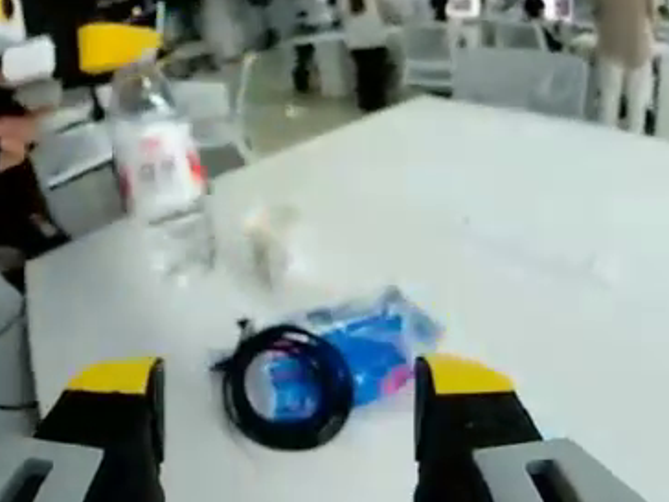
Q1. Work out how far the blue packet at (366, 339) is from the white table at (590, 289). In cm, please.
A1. approx 28.0 cm

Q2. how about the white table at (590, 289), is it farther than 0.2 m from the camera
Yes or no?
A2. yes

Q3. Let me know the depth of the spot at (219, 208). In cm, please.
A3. That's 68.6 cm.

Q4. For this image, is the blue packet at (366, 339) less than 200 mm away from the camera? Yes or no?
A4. no

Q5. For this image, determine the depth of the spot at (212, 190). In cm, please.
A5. That's 76.0 cm.

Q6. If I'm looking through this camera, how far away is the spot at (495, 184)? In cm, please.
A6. 62.9 cm or so.

